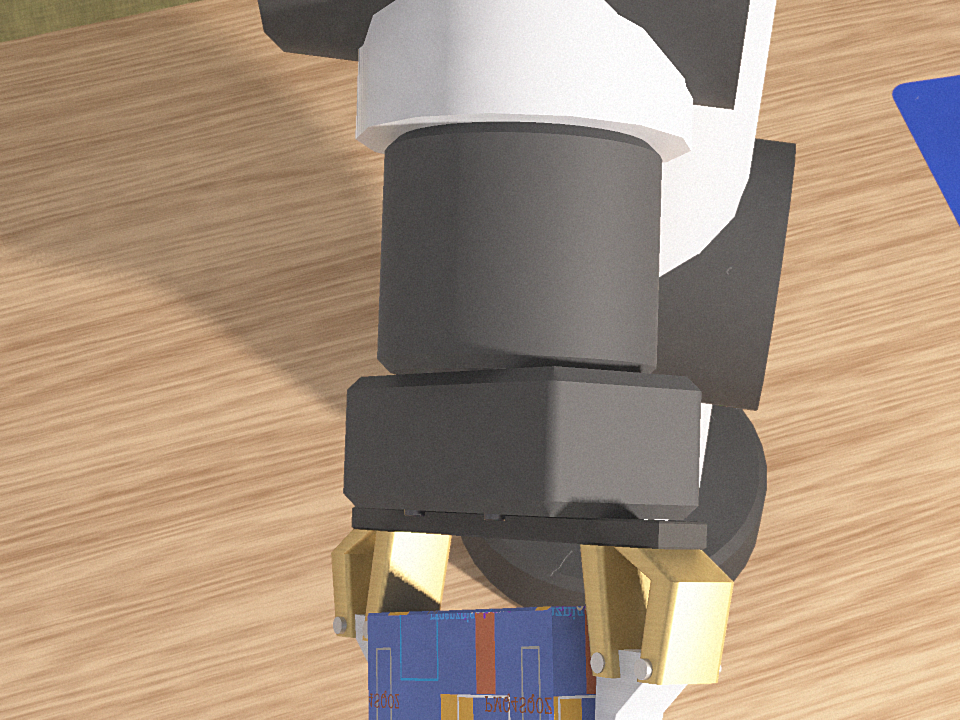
Relative to the camera, the spot at column 759, row 222 sits at a depth of 74 centimetres.
Relative to the camera, the spot at column 623, row 297 sits at a depth of 46 centimetres.
Relative to the camera, the spot at column 626, row 51 sits at a depth of 46 centimetres.
Relative to the camera, the spot at column 729, row 524 sits at a depth of 87 centimetres.
